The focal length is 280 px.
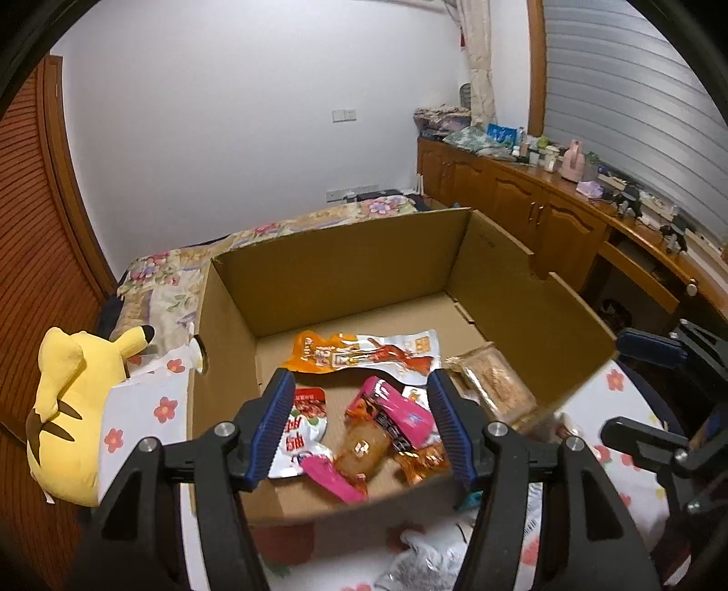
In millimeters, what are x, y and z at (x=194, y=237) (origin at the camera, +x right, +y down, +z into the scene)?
(-1199, -456, 1711)

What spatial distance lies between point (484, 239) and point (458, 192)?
162.8 cm

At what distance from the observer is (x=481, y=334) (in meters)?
0.323

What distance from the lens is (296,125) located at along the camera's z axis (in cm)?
153.4

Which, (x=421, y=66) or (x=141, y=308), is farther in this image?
(x=421, y=66)

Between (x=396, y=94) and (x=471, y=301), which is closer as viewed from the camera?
(x=471, y=301)

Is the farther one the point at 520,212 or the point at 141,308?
the point at 520,212

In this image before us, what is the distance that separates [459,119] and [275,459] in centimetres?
211.4

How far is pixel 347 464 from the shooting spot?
18.9 cm

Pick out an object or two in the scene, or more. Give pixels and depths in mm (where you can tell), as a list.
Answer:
- bed (282, 227): 1167 mm
- curtain (478, 59)
- yellow soft toy (73, 409)
- orange packet (364, 352): 292 mm

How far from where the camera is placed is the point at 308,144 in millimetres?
1655

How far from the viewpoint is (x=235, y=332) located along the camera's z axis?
0.258m

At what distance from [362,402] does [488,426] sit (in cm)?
17.6

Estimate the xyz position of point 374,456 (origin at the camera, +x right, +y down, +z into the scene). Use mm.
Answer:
(10, 123, 199)

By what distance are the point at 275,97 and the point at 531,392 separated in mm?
1917

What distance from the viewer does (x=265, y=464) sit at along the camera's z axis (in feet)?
0.233

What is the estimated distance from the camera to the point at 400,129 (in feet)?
5.904

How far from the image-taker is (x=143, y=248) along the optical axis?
1550 mm
